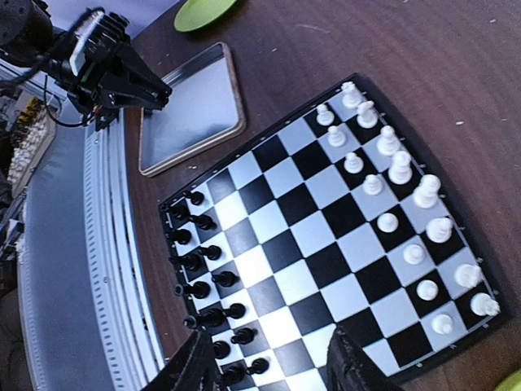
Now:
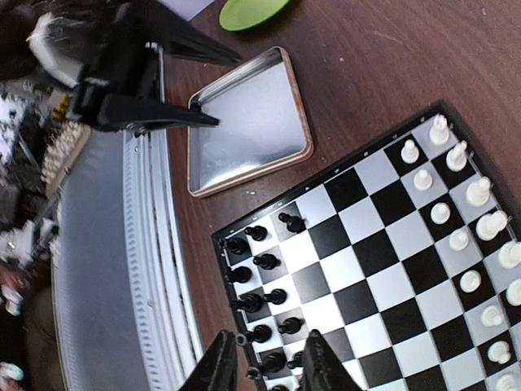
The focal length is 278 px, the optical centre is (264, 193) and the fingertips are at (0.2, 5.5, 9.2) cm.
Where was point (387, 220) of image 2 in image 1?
[306, 175]
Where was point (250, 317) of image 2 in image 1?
[190, 275]
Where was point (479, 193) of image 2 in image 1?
[388, 143]
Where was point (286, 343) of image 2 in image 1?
[222, 297]
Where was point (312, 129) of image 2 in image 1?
[245, 108]
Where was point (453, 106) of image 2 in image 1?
[369, 78]
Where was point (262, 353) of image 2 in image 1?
[202, 310]
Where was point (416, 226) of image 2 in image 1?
[333, 178]
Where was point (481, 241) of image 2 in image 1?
[394, 185]
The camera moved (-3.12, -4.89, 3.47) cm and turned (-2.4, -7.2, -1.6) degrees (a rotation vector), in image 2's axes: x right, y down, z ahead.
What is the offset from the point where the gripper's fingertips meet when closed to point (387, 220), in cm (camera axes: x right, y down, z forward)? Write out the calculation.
Same point in image 1: (306, 175)
Lens distortion: small
Corrected for the turn = (306, 175) rotated by (2.4, 7.2, 1.6) degrees = (344, 164)
Disparity in y = 164 - 220 = -56 px
Pixels from centre = 164 - 193 = -29 px
Depth = (focal length * move down - pixels from centre * move ahead) / disparity = (278 * (-4.89) - (-29) * 3.47) / (-56) = (-1359.42 - (-100.63)) / (-56) = -1258.79 / (-56) = 22.5 cm
Right of the camera ~ 10.7 cm
Down from the camera ~ 2.3 cm
From the fingertips = (right, down, depth) - fingertips = (10.7, 2.3, 22.5) - (0.2, 5.5, 9.2) = (10.5, -3.2, 13.3) cm
Between the fingers? no
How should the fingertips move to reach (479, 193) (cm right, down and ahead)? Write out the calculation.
Same point in image 1: (388, 143)
Lens distortion: too large to triangulate
Depth by eye ~ 17.0 cm
Right of the camera ~ 16.7 cm
Down from the camera ~ 0.0 cm
From the fingertips = (right, down, depth) - fingertips = (16.7, 0.0, 17.0) - (0.2, 5.5, 9.2) = (16.5, -5.5, 7.8) cm
Between the fingers? no
